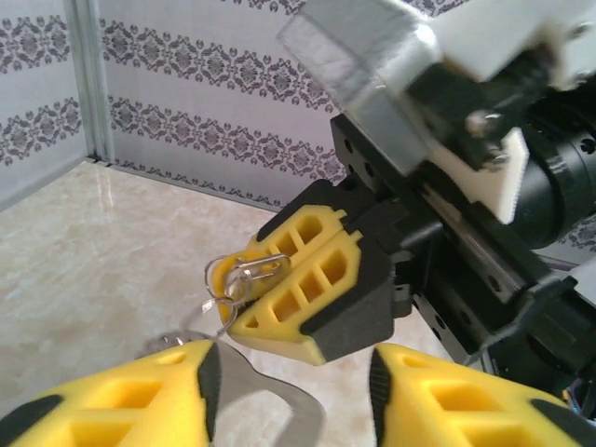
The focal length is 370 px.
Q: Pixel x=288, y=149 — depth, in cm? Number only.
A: 68.9
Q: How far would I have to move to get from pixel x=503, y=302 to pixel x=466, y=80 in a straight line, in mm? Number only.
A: 74
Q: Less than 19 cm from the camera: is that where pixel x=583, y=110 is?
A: yes
